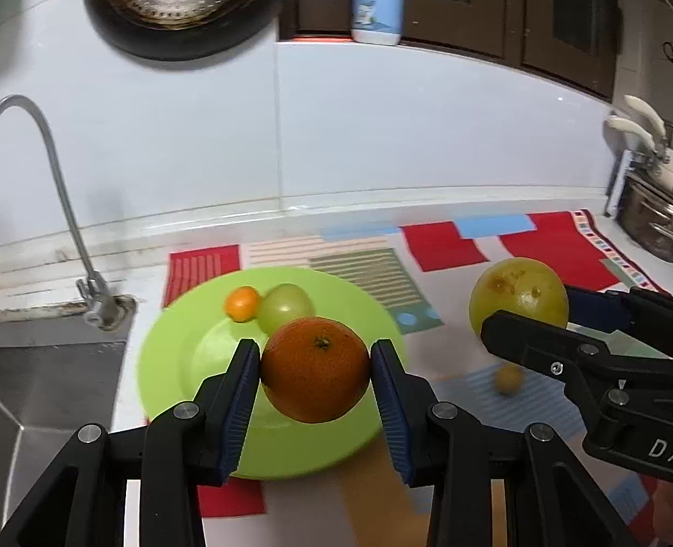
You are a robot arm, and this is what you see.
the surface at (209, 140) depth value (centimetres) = 33.0
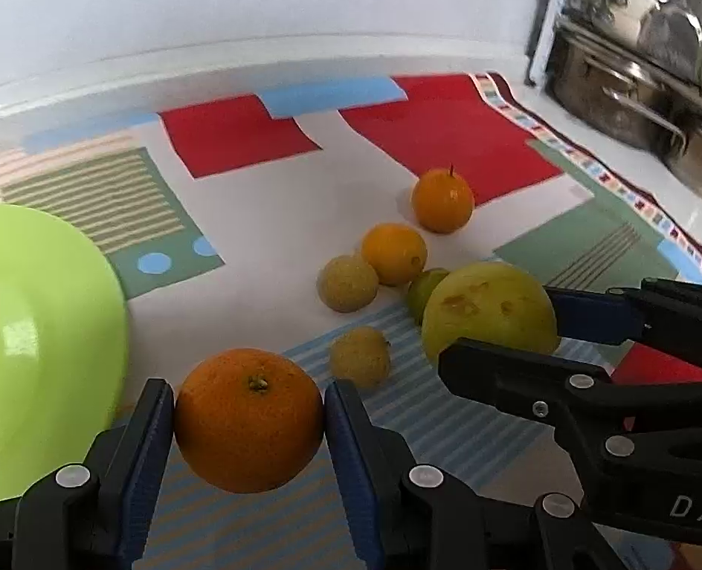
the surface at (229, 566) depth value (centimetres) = 12.9
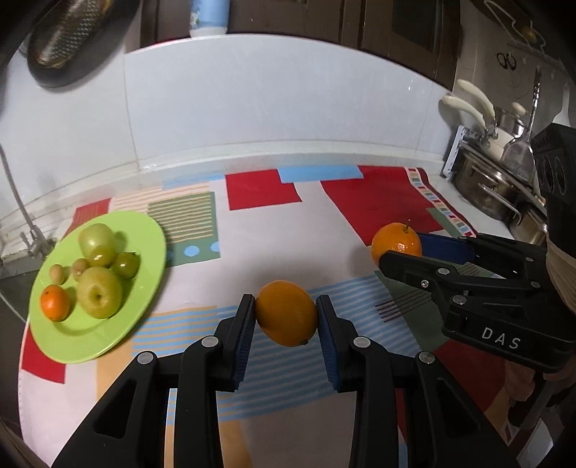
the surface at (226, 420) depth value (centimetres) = 11.7
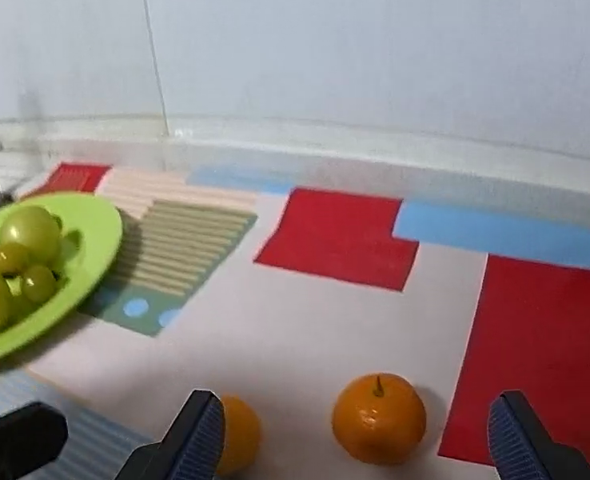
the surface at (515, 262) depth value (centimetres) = 29.5
